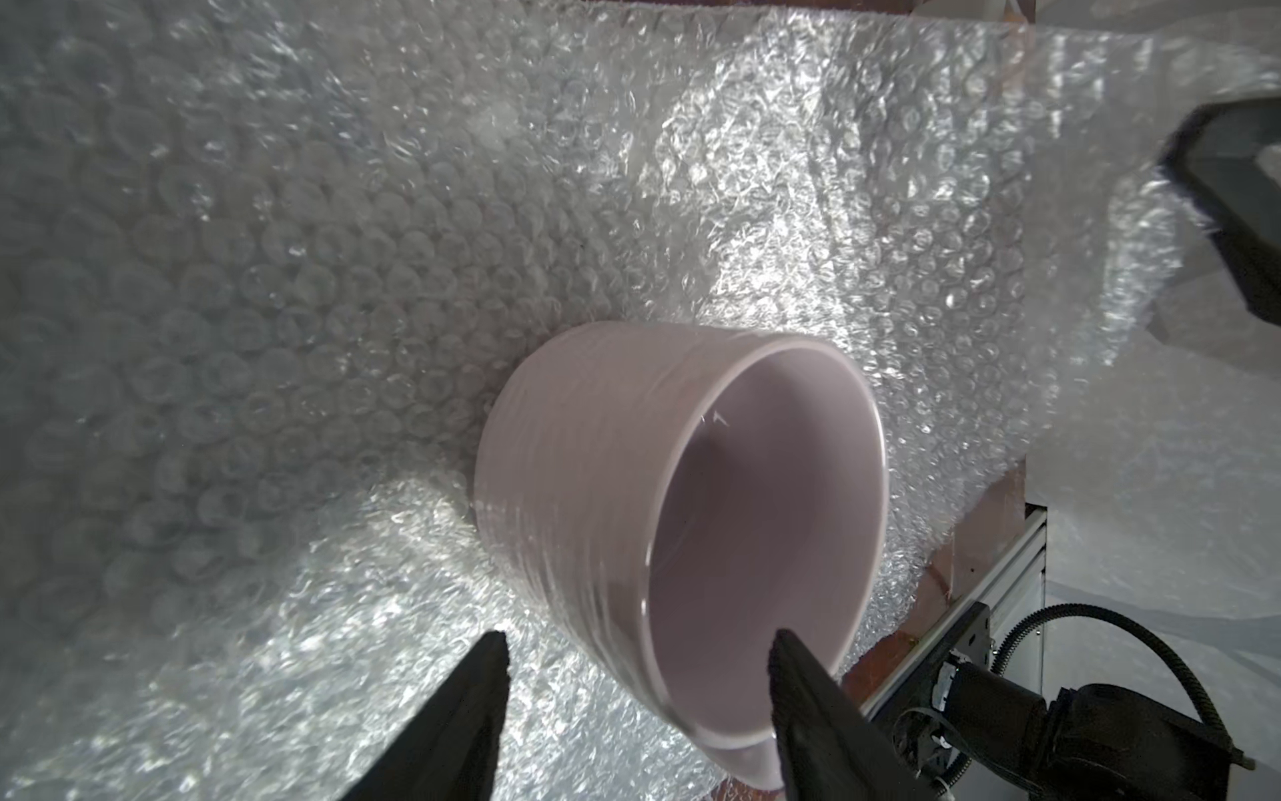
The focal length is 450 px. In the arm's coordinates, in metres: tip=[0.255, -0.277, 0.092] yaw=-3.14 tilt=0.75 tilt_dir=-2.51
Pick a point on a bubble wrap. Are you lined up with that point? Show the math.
Bubble wrap: at (322, 201)
Where the gripper would land if lowered vertically: (611, 629)
Offset right in the picture ≈ -0.050 m
Offset up in the picture ≈ 0.098 m
Picture right, in the arm's axes = (cos(yaw), sin(yaw)) = (cos(-3.14), sin(-3.14)) = (-1.000, -0.002)
Picture up, in the arm's axes = (-sin(yaw), cos(yaw)) = (0.002, -1.000)
Move = offset right * picture right + offset up * picture up = -0.050 * (-1.000, -0.002) + 0.098 * (0.002, -1.000) = (0.050, -0.098) m
Goal = tip + move = (0.255, -0.277) + (0.050, -0.098) = (0.305, -0.375) m
Length of the move = sqrt(0.050^2 + (-0.098)^2) = 0.110 m
Lined up (within 0.02 m)? 0.110 >= 0.02, so no
